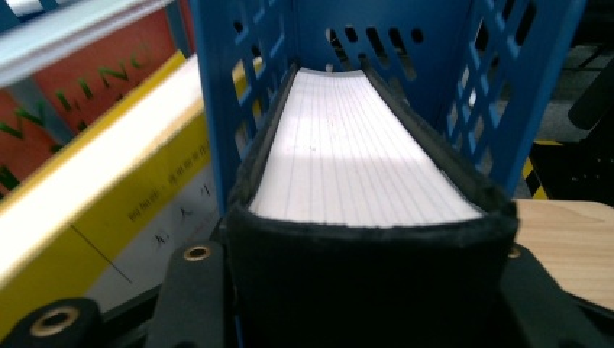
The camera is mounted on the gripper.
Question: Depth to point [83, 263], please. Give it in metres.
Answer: 0.081

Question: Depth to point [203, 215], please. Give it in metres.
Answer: 0.124

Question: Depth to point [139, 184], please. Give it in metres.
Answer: 0.091

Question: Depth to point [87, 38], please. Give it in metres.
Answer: 0.105

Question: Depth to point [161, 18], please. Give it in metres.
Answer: 0.126

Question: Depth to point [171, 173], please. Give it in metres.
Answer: 0.101

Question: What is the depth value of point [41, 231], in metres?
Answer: 0.073

